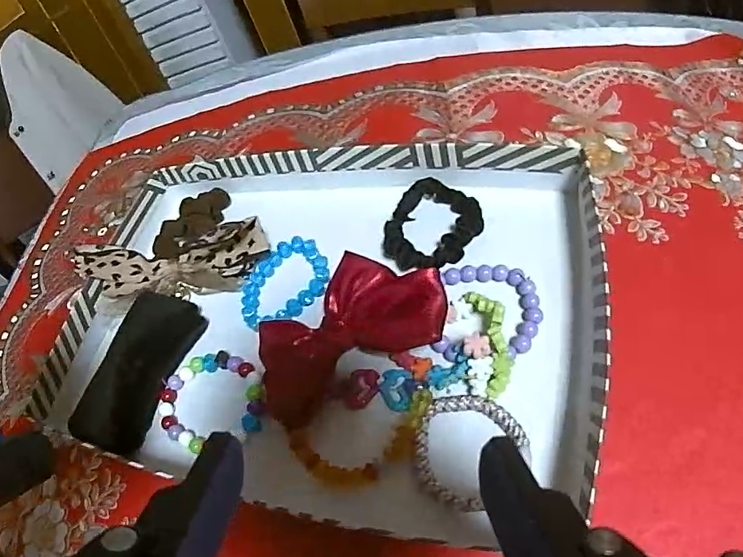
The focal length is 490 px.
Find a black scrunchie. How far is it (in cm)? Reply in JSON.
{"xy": [468, 223], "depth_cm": 28.6}
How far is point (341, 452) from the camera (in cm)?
23.6
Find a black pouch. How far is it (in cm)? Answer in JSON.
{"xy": [159, 331], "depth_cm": 28.7}
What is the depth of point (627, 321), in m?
0.23
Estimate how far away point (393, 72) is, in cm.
42.8
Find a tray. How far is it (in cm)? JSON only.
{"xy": [535, 195], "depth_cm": 29.2}
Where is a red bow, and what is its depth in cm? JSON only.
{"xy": [376, 310], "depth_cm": 24.9}
